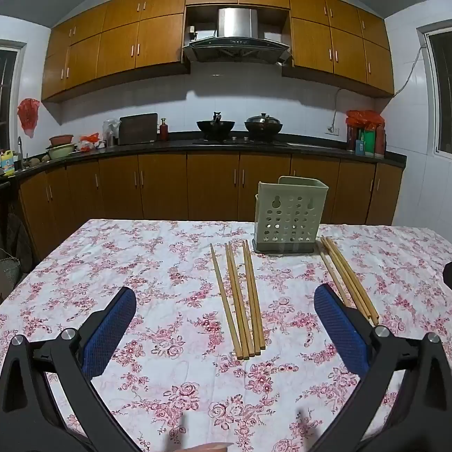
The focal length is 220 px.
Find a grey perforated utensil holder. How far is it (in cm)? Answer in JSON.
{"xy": [288, 209], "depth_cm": 38.5}
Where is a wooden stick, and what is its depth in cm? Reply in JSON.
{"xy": [217, 270], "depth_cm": 37.0}
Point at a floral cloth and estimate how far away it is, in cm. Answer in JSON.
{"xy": [174, 382], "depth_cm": 17.8}
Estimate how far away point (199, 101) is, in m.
1.80
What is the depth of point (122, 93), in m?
1.73
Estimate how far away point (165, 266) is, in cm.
37.8
